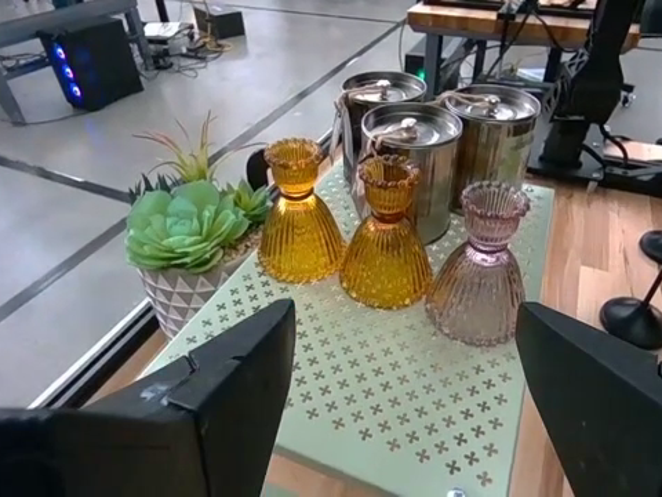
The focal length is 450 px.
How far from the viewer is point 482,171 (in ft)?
1.154

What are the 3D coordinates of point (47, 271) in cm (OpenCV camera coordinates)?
(-113.8, 9.2, 189.0)

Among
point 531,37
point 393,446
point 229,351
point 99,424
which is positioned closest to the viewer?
point 99,424

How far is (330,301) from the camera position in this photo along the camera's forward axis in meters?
0.319

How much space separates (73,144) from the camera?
2770 millimetres

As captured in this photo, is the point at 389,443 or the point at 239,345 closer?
the point at 239,345

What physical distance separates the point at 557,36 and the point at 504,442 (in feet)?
5.413

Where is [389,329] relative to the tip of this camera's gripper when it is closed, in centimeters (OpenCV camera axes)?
(2.0, 3.4, 18.8)

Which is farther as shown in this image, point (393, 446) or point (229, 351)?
point (393, 446)

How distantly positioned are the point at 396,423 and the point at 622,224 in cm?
51.7

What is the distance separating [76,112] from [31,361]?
216.6 cm

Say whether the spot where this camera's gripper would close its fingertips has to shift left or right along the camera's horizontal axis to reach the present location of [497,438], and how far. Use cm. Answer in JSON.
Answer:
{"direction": "right", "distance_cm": 7.0}

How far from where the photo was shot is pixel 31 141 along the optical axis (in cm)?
281.7

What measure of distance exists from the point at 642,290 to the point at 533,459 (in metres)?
0.266

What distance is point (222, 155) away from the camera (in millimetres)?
2588

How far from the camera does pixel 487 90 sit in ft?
1.234

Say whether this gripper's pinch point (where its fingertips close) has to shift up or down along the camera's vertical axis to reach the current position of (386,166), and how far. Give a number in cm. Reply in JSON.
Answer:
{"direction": "up", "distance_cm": 7.3}

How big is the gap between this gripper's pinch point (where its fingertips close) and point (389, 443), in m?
0.154

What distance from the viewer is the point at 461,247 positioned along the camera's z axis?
282 millimetres

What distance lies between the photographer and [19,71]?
2.932 meters

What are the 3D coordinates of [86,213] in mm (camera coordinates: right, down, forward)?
(-1149, -166, 2201)

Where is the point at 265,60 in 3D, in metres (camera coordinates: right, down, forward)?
(-0.551, -1.607, 3.876)

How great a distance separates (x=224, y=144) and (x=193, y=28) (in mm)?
2055

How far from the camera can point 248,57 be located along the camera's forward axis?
155.74 inches

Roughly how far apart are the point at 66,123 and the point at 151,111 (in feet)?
1.684

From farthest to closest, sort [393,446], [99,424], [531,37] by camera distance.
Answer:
[531,37] → [393,446] → [99,424]

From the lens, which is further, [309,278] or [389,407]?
[309,278]
